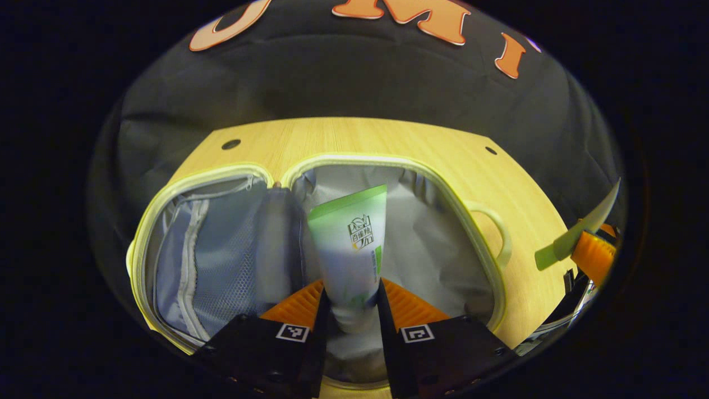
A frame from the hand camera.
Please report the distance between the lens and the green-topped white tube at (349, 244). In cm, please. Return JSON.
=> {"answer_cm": 8.9}
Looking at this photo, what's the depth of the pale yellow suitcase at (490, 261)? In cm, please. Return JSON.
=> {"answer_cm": 15.1}
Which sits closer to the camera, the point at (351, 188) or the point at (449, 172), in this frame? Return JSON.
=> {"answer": "point at (351, 188)"}
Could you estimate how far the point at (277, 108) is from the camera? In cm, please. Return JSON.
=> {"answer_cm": 44.1}
